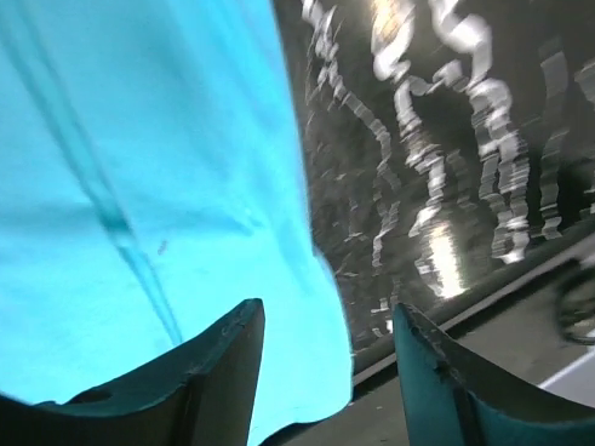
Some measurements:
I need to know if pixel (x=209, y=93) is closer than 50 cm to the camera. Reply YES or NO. YES
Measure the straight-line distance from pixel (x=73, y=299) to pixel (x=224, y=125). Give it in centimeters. 11.5 cm
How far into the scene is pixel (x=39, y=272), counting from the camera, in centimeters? 22.8 cm
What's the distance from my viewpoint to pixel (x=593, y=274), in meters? 0.379 m
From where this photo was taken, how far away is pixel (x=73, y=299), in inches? 9.5 in
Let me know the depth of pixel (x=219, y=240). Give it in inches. 10.0 in
